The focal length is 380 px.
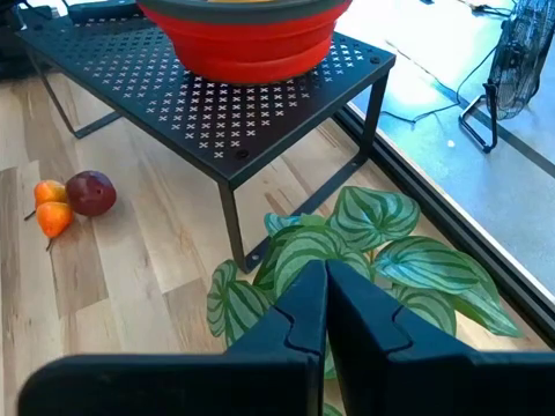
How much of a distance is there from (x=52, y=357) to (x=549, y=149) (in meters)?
2.049

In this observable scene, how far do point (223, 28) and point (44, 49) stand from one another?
230mm

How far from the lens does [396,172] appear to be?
1.392ft

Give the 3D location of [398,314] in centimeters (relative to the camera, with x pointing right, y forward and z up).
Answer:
(2.3, 7.0, -2.0)

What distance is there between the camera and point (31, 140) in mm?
500

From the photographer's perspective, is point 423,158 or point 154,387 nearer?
point 154,387

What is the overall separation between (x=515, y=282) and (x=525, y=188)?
58.28 inches

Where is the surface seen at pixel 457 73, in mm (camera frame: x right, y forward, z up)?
(1043, 2120, 781)

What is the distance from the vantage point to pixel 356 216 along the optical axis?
0.761 ft

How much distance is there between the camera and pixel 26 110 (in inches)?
21.32

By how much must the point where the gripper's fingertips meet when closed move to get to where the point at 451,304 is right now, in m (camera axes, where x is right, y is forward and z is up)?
(0.080, 0.093, -0.035)

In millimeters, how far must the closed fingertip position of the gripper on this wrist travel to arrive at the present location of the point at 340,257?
105

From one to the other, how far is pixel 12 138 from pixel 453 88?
6.868 feet

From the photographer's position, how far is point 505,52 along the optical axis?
154.4 cm

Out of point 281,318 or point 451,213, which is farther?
point 451,213

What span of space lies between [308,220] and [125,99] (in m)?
0.181

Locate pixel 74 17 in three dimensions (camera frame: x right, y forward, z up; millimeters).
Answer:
(-216, 408, 203)

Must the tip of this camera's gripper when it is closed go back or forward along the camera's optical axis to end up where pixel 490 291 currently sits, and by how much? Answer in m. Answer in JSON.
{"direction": "forward", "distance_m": 0.096}

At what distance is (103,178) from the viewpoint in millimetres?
400

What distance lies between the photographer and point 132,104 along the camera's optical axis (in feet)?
1.012

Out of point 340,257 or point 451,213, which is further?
point 451,213

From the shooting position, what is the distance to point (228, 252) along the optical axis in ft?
1.241

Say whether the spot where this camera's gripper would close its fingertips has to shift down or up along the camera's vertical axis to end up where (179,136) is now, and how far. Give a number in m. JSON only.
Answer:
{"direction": "up", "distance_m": 0.071}

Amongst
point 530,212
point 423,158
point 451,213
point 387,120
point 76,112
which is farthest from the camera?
point 387,120

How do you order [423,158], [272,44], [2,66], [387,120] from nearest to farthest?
[272,44] → [2,66] → [423,158] → [387,120]

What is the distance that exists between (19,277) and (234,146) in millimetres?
261

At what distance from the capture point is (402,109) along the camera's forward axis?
6.293 ft
